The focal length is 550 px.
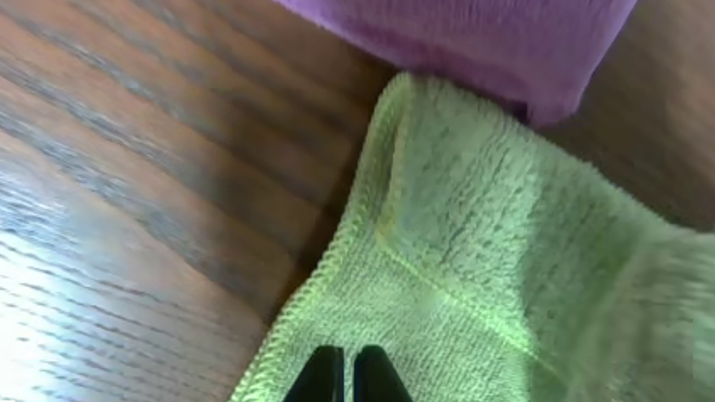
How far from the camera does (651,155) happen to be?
0.190 m

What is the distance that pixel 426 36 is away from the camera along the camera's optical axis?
0.120 meters

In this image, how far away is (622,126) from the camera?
0.185 metres

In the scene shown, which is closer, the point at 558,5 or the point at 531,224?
the point at 558,5

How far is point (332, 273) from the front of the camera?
0.153 metres

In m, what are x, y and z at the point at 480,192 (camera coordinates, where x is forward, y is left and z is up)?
(0.148, -0.033, 0.002)

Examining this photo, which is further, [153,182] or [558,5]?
[153,182]

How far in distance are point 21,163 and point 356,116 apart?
3.40 inches

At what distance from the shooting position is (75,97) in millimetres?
133

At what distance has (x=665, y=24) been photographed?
7.26 inches

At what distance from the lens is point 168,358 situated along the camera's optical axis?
14.9cm

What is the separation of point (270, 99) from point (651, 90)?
130mm

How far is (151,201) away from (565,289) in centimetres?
11.6

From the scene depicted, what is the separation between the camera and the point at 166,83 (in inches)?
5.46

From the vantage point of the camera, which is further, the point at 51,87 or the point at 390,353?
the point at 390,353

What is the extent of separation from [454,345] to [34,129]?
12.5cm

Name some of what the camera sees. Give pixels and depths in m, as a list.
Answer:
- green cloth [476,295]: 0.157 m

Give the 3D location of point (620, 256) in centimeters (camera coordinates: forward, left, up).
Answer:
(15.8, -7.5, -1.6)
